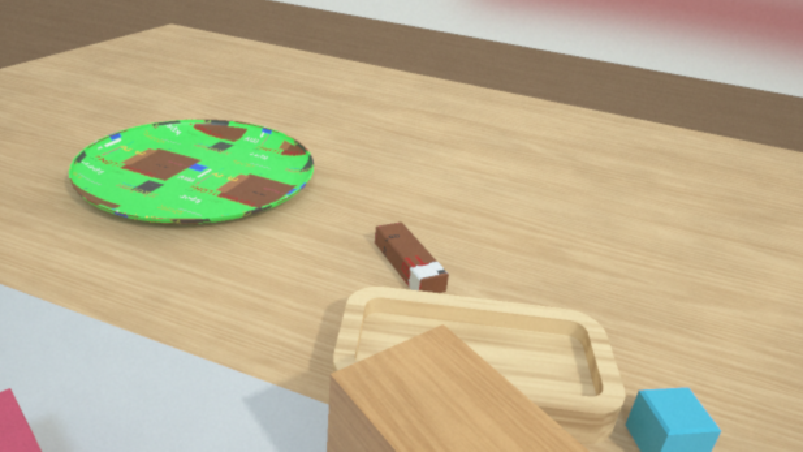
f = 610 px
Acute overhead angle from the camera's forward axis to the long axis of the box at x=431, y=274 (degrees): 29 degrees
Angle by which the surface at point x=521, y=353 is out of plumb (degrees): 90 degrees
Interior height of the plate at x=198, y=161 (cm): 0.8 cm
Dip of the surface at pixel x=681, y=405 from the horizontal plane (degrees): 0 degrees
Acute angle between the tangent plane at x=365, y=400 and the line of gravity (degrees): 89 degrees
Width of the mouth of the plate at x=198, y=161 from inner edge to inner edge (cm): 15.0 cm
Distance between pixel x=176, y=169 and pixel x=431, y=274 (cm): 20.1 cm
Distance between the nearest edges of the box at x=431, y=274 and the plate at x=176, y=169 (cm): 6.2 cm
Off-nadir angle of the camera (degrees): 60 degrees
